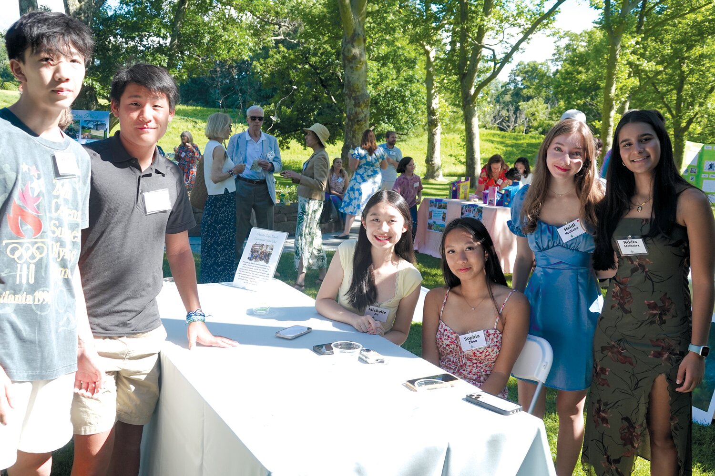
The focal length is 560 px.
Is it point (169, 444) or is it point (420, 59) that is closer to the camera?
point (169, 444)

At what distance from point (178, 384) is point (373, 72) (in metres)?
19.6

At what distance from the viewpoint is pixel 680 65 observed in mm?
20344

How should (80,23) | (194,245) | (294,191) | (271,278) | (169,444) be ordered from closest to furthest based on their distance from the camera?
(80,23), (169,444), (271,278), (194,245), (294,191)

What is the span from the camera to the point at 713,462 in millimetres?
2869

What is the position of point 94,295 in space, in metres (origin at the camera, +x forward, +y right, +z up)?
(1.71, -0.80, -0.18)

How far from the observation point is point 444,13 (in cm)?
1617

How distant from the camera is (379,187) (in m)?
7.42

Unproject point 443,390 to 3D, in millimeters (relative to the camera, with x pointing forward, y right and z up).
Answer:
(1683, 256, -458)

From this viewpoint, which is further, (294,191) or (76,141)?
(294,191)

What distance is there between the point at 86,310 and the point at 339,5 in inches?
328

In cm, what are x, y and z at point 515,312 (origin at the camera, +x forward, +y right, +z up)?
(218, 61, -29)

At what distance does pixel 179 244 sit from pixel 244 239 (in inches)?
143

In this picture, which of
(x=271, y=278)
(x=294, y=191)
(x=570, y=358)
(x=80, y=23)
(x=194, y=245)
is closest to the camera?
(x=80, y=23)

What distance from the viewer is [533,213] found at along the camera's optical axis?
2.33 metres

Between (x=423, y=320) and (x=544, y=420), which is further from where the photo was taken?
(x=544, y=420)

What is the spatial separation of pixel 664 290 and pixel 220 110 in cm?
2492

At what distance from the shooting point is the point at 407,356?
198 centimetres

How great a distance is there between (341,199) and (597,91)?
21369mm

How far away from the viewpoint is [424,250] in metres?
8.02

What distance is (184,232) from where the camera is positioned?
2.04 m

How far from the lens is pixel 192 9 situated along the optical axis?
14.4 meters

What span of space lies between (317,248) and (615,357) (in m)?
4.23
